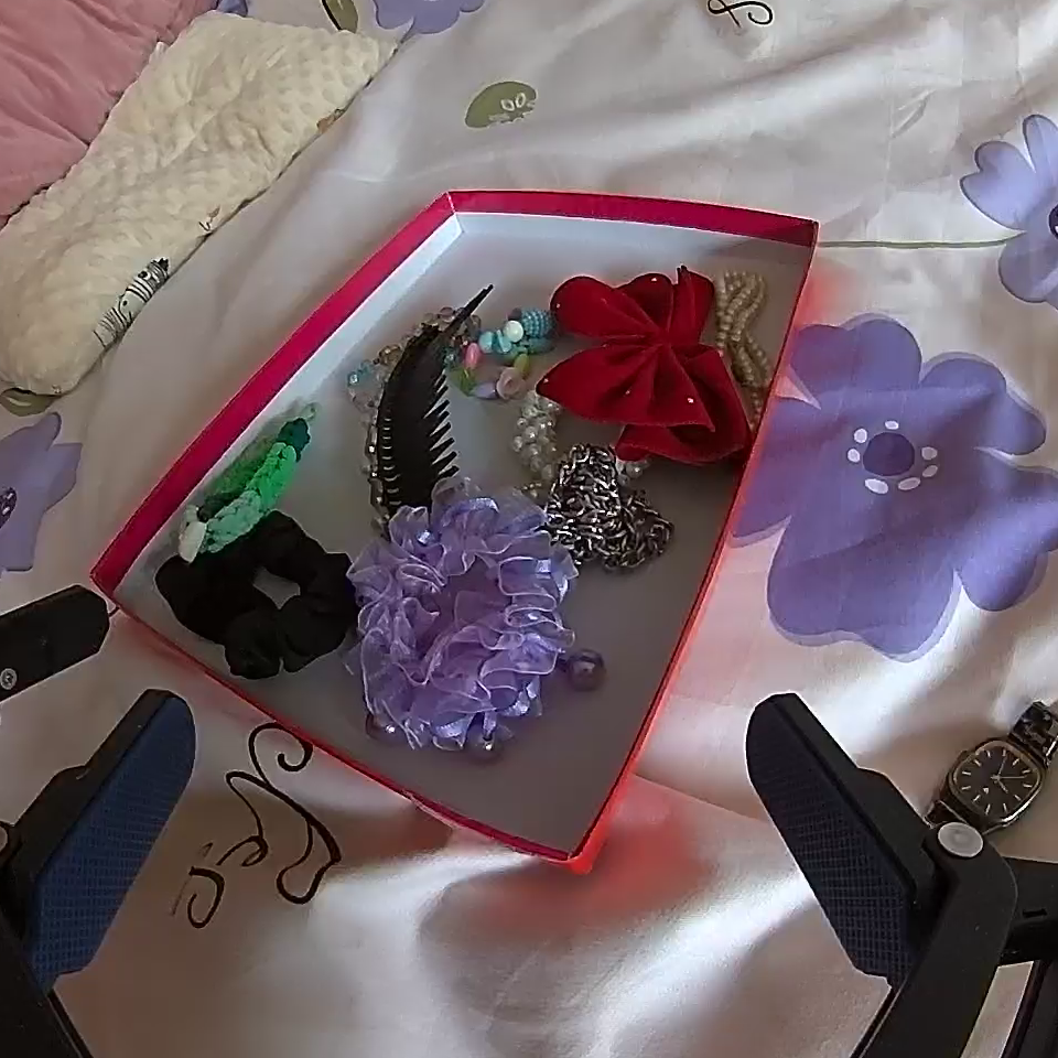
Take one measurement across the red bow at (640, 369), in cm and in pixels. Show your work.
Real span ≈ 6.6 cm
Opposite edges: (542, 378), (725, 363)
Span in pixels = √((725 − 542)² + (378 − 363)²) = 184 px
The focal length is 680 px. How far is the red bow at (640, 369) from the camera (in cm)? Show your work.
Distance from the camera = focal length × real span ÷ span in pixels = 680 × 6.6 ÷ 184 = 24.4 cm
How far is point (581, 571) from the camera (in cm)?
21.8
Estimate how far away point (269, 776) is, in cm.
19.9
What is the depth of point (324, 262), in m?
0.399
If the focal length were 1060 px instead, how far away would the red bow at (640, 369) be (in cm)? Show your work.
Distance from the camera = focal length × real span ÷ span in pixels = 1060 × 6.6 ÷ 184 = 38.0 cm
